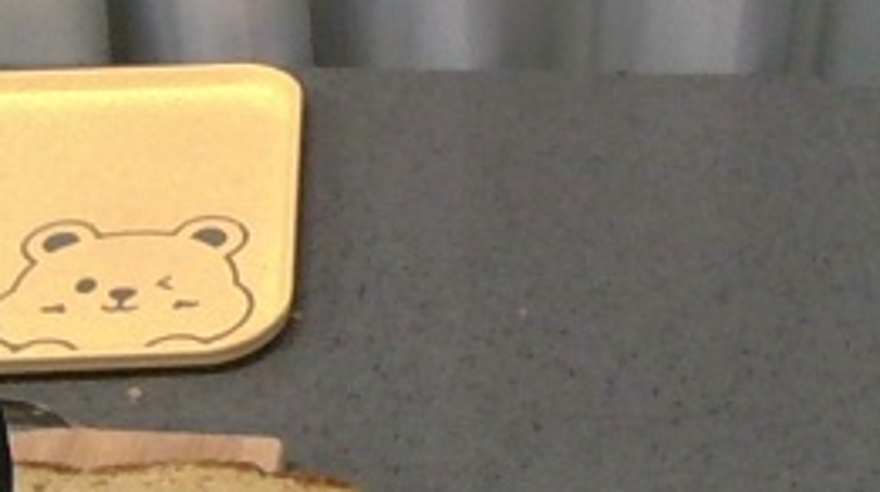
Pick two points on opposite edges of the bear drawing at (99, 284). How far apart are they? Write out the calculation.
Real size ≈ 9.5 cm
Edges: (10, 286), (240, 281)
Apparent size = sqrt((240 - 10)^2 + (286 - 281)^2) = 230 px
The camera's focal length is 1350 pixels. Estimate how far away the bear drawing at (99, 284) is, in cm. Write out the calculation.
Distance = focal length * real size / apparent size = 1350 * 9.5 / 230 = 55.8 cm
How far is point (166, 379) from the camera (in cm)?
51.1
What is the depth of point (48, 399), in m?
0.50
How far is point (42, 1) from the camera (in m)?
0.72
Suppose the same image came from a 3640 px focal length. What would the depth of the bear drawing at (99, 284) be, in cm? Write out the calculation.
Distance = focal length * real size / apparent size = 3640 * 9.5 / 230 = 150.3 cm
